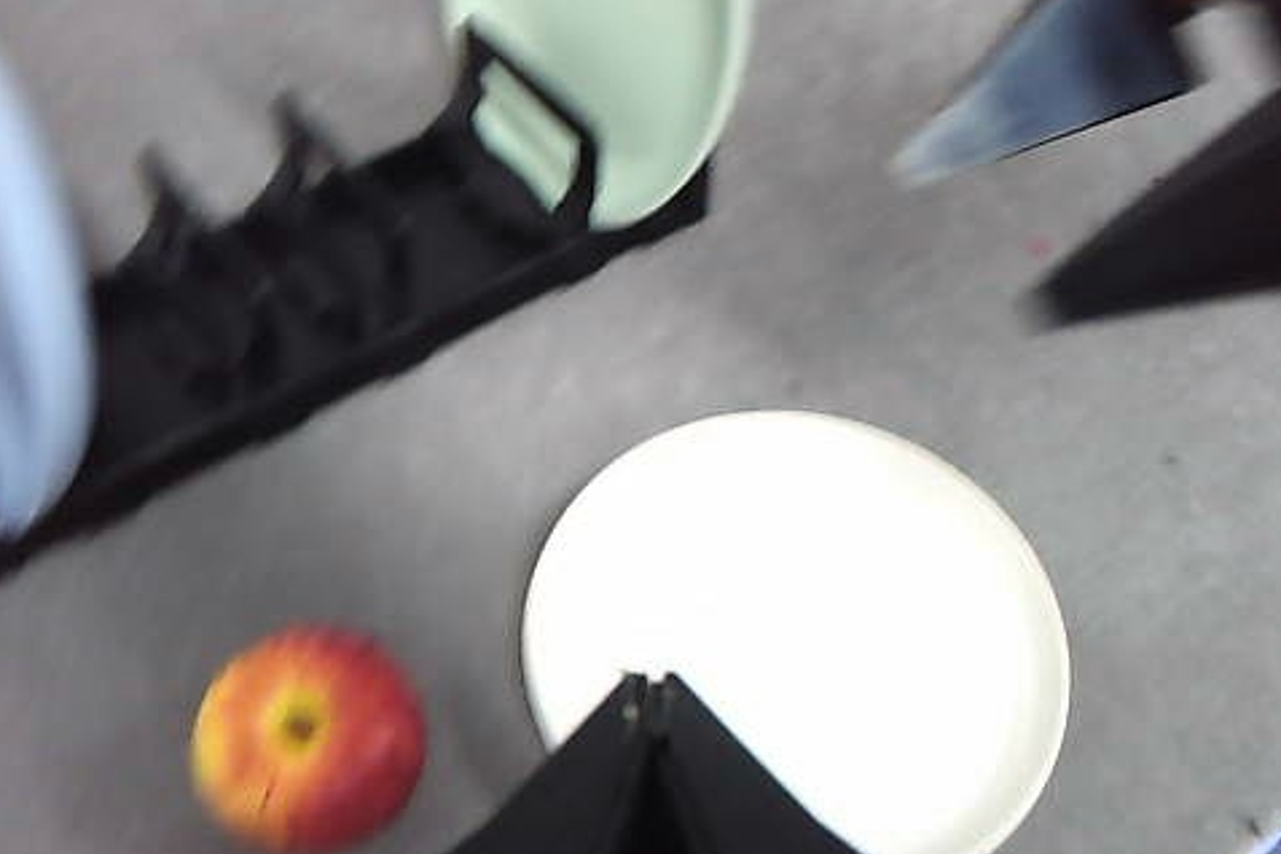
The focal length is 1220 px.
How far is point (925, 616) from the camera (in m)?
0.481
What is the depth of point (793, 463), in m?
0.523
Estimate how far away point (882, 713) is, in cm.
45.7
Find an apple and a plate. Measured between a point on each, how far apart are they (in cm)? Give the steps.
Apple: pixel (304, 747), depth ≈ 38.7 cm
Plate: pixel (807, 565), depth ≈ 49.5 cm
Gap in the image plane ≈ 18.0 cm
Depth gap = 49.5 - 38.7 = 10.8 cm
Total distance = √(gap in the image plane² + depth gap²) = √(18.0² + 10.8²) = 21.0 cm
